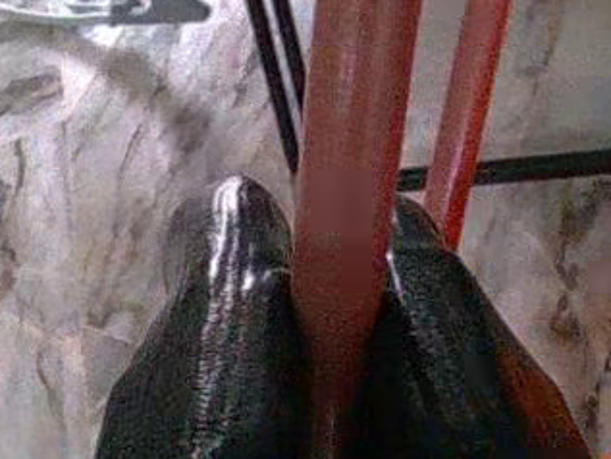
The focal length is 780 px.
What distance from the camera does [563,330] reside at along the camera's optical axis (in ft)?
2.640

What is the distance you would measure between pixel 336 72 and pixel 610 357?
790 millimetres

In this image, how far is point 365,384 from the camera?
69mm

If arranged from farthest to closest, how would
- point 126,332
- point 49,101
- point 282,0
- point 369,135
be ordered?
point 49,101
point 126,332
point 282,0
point 369,135

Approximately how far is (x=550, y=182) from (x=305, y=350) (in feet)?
2.810

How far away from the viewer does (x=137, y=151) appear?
103.0cm

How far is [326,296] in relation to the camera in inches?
2.67

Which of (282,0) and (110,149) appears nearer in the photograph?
(282,0)

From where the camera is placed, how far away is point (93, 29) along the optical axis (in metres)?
1.154

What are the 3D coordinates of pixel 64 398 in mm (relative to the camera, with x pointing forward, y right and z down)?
(897, -278, 194)

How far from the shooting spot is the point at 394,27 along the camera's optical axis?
0.203 feet

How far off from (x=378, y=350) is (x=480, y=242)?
81.7 cm

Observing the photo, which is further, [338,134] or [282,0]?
[282,0]

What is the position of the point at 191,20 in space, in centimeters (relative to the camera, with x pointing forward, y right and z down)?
(102.9, -15.2, -27.9)

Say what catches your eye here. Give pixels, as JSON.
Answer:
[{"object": "red plastic hanger", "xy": [374, 29]}]

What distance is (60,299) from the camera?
3.136 ft

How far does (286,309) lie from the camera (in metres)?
0.068

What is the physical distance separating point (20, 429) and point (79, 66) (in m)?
0.524
